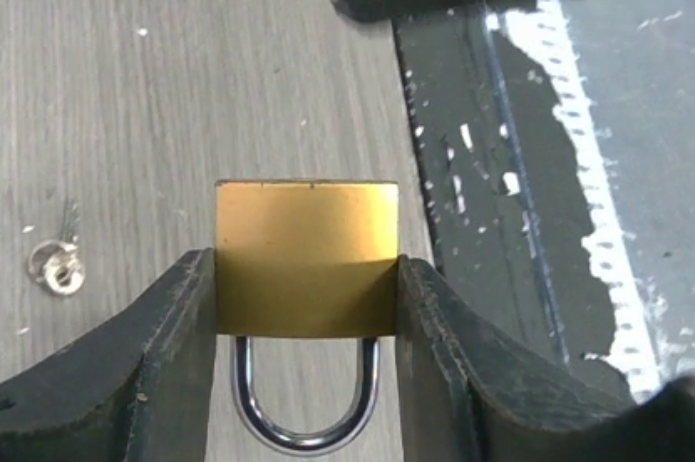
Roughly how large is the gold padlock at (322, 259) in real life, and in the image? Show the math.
Real size ≈ 3.5 cm
Opposite edges: (216, 259), (396, 259)
Apparent size = 396 - 216 = 180 px
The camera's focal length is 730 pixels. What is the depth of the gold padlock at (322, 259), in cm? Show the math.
Distance = focal length × real size / apparent size = 730 × 3.5 / 180 = 14.2 cm
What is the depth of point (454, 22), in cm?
39.0
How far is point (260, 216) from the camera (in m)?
0.14
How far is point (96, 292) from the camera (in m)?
0.25
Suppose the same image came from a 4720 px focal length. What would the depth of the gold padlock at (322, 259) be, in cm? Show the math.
Distance = focal length × real size / apparent size = 4720 × 3.5 / 180 = 91.8 cm
